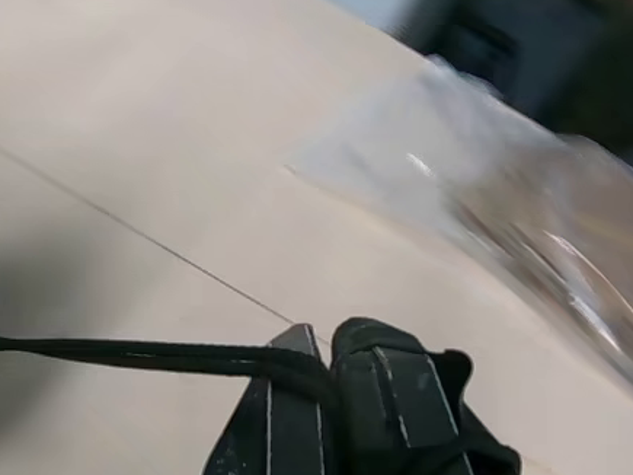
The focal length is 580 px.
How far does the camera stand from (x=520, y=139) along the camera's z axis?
49.3 cm

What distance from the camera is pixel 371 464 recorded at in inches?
2.49

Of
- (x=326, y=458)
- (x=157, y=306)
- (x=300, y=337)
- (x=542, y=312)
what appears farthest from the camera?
(x=542, y=312)

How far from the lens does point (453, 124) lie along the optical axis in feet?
1.592

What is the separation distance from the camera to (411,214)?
41.2 cm

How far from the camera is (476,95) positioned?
1.721 feet

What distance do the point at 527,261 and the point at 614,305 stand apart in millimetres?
69

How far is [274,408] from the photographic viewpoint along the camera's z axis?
0.067m

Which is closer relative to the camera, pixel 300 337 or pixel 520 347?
pixel 300 337

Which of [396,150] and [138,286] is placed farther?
[396,150]

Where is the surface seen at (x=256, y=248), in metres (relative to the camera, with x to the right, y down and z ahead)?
(-0.035, 0.007, 0.335)

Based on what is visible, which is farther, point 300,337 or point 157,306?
point 157,306

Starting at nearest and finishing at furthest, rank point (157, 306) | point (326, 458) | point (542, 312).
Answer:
1. point (326, 458)
2. point (157, 306)
3. point (542, 312)

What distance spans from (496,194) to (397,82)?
14.4 centimetres

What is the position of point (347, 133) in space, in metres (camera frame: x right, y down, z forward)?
(0.022, -0.079, 0.448)

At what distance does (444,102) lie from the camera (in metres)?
0.506

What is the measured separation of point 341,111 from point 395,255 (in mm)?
144

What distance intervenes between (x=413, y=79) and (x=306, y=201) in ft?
0.692

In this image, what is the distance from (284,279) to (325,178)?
0.103 meters

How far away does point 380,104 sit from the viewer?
0.487 meters

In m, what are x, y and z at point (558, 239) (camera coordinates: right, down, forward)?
(0.176, 0.002, 0.437)

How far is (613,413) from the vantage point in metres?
0.359

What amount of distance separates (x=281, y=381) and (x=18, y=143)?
0.307 meters
